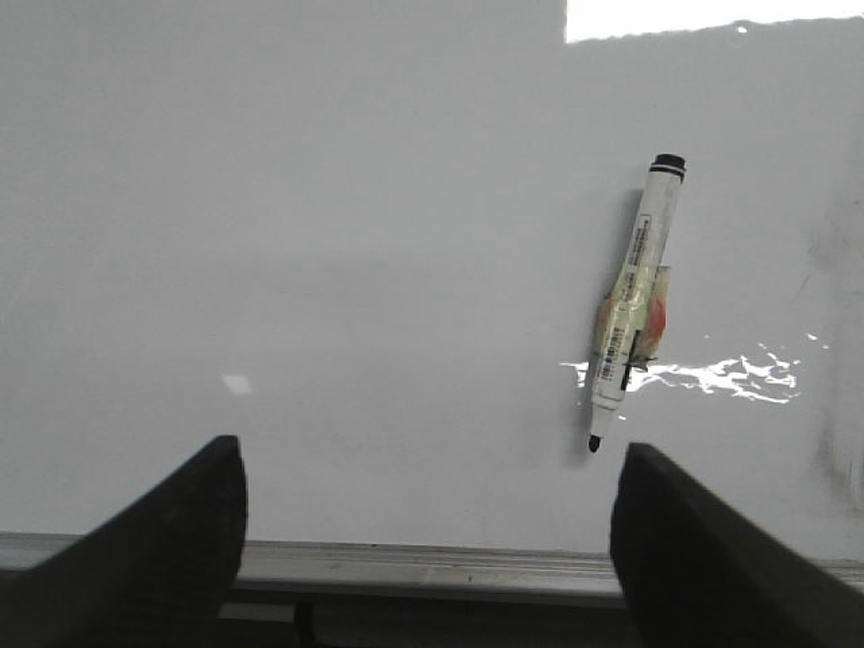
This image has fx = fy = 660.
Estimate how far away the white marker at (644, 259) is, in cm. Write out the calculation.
Real span ≈ 13.2 cm
Edges: (607, 431), (668, 154)
Apparent span = √((668 − 607)² + (431 − 154)²) = 284 px
Depth = focal length × real span ÷ apparent span = 660 × 13.2 ÷ 284 = 30.7 cm
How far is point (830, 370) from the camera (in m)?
0.31
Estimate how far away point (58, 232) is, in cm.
36.0
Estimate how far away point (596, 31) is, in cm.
33.1
